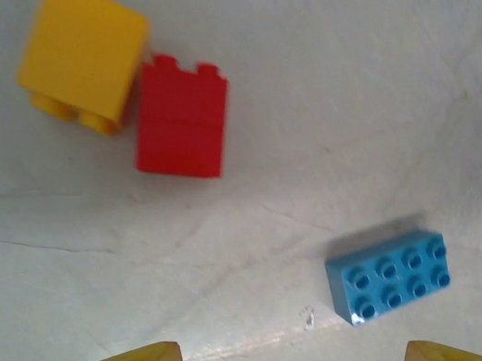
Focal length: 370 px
Could a parallel gripper set to 6 cm close around the small blue lego at column 376, row 278?
Answer: yep
What is the length of the small blue lego at column 376, row 278 at its widest or tallest, whichever is longer? Give it in centimeters. Reply in plain English.
Answer: Estimated 6.5 cm.
Need depth of the small blue lego at column 376, row 278 from the camera. Give it in centimeters. Reply in plain English.
Answer: Depth: 18.6 cm.
